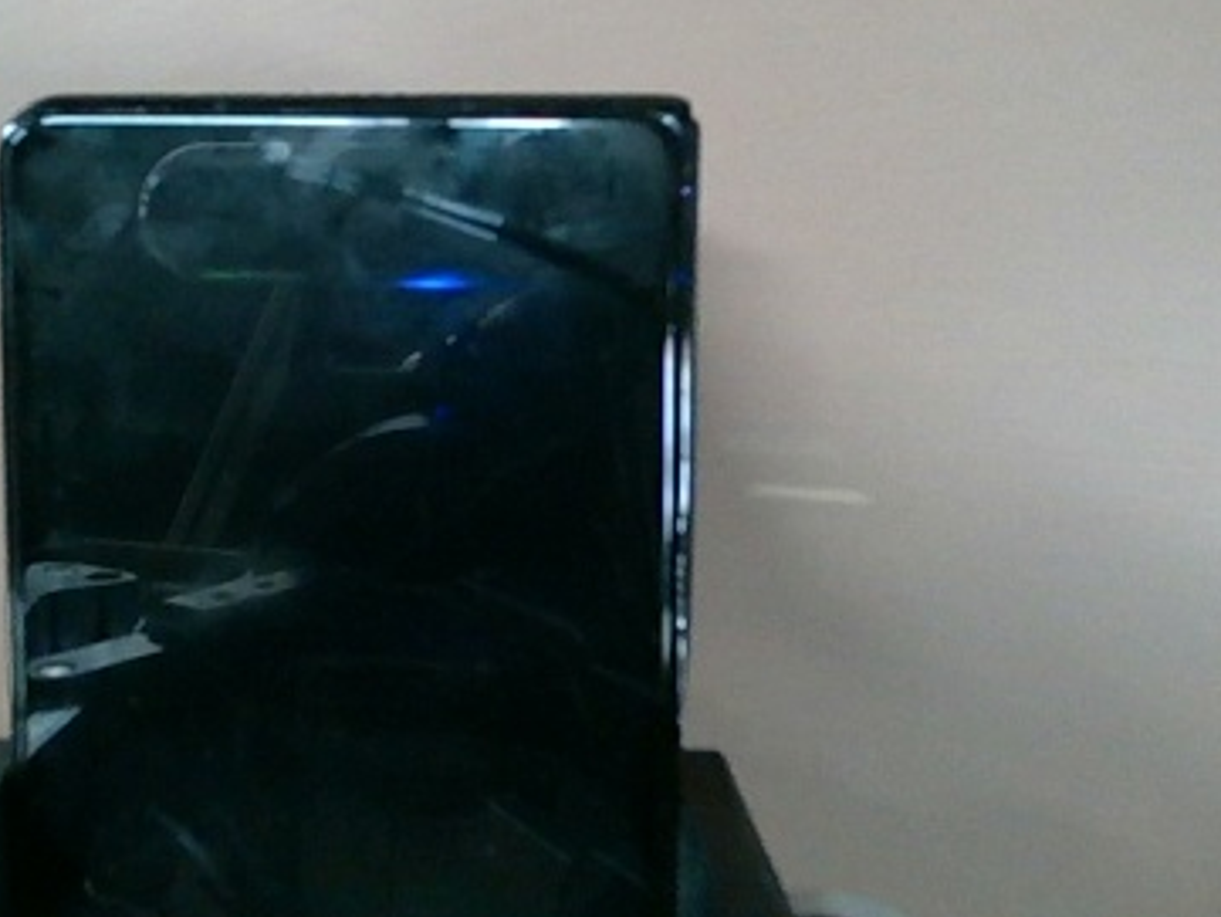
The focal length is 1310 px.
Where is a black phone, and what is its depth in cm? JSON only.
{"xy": [350, 360], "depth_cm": 14.0}
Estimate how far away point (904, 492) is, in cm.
19.6
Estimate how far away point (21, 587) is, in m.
0.145
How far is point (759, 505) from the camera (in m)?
0.197
